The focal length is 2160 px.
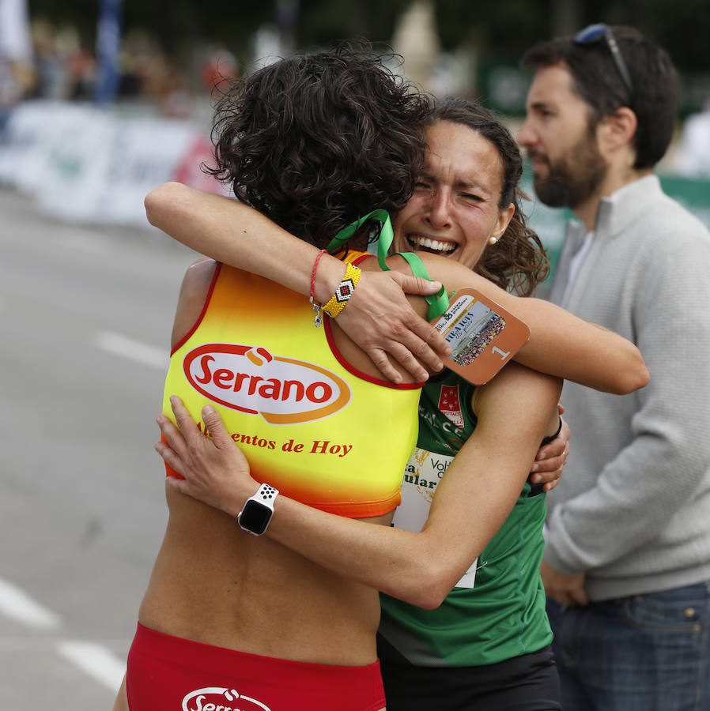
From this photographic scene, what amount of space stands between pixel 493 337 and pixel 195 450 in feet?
1.87

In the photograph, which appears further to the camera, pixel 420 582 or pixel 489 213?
pixel 489 213

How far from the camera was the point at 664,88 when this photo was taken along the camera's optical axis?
664cm

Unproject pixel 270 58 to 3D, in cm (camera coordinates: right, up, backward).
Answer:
(-19, 67, -485)

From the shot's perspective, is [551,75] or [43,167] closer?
[551,75]

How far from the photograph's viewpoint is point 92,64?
53.4 meters

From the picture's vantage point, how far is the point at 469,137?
4.41 meters

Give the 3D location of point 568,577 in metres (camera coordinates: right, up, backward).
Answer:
(0.57, -0.59, -5.79)

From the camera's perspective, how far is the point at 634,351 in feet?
13.9

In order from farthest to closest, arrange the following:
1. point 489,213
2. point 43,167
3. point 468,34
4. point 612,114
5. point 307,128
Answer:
1. point 468,34
2. point 43,167
3. point 612,114
4. point 489,213
5. point 307,128

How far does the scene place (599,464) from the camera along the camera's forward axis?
5832 mm

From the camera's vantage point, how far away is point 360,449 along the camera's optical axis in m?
3.73

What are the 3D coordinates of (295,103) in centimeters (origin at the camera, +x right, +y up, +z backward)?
(-10, 44, -378)

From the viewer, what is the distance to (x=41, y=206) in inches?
1420

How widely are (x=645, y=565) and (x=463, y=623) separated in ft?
4.52

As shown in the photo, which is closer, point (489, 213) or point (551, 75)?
point (489, 213)

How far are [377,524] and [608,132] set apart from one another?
3.03m

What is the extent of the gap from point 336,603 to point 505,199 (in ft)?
3.55

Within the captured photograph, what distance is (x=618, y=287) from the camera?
5848 mm

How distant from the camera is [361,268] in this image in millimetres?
3943

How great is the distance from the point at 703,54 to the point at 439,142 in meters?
62.5

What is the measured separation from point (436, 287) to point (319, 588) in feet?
1.94

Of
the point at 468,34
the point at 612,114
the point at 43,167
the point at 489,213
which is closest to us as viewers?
the point at 489,213
